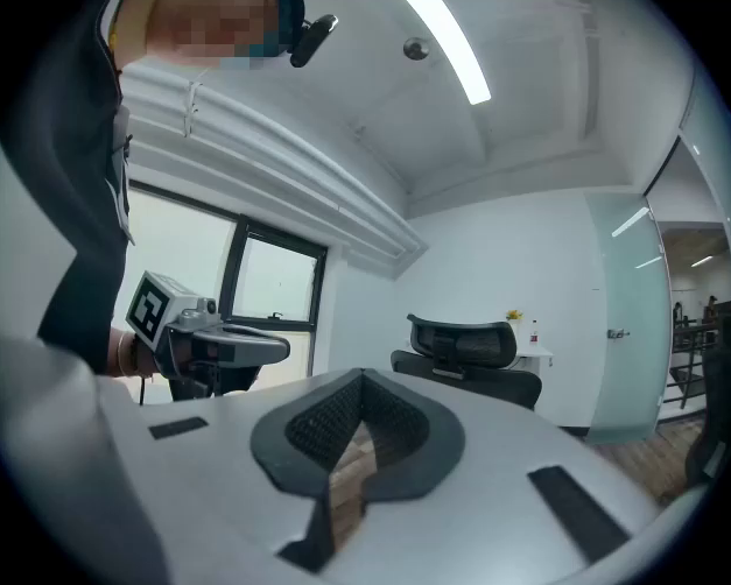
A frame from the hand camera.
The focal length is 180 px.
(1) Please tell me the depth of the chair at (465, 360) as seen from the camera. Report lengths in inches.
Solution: 18 in
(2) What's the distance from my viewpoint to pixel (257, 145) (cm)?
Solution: 87 cm
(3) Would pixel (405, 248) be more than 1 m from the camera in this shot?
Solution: yes
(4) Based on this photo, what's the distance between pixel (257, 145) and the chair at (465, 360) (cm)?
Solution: 164 cm
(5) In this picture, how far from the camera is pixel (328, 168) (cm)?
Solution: 110 cm
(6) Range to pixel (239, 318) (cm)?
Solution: 130 cm
